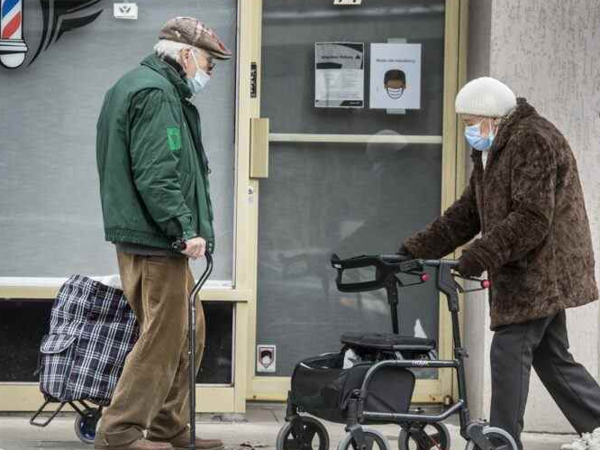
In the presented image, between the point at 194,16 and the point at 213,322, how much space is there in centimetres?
177

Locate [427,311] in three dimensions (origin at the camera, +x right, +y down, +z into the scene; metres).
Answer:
(0.77, 0.52, 16.62)

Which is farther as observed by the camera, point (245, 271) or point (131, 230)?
point (245, 271)

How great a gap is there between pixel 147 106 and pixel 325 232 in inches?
168

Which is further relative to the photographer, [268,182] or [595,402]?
[268,182]

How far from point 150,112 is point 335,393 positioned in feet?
5.36

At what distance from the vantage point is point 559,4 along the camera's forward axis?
50.0 ft

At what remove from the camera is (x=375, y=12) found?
16.5 metres

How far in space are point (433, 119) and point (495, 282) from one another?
4.49 meters

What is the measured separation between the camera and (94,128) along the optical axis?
15801 mm

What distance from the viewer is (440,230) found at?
42.0 feet

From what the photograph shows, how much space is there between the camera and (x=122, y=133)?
1246 cm

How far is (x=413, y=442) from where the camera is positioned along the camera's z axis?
13.7 metres

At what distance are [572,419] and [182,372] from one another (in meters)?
2.06

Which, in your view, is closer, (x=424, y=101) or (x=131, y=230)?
(x=131, y=230)

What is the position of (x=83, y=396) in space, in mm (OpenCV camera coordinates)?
(-1027, 812, 13067)

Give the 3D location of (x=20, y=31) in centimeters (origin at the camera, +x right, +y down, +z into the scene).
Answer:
(-158, -109, 1555)

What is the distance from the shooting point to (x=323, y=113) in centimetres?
1642

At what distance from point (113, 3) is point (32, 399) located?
2311mm

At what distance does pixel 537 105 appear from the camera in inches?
598

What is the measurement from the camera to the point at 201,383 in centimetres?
1557
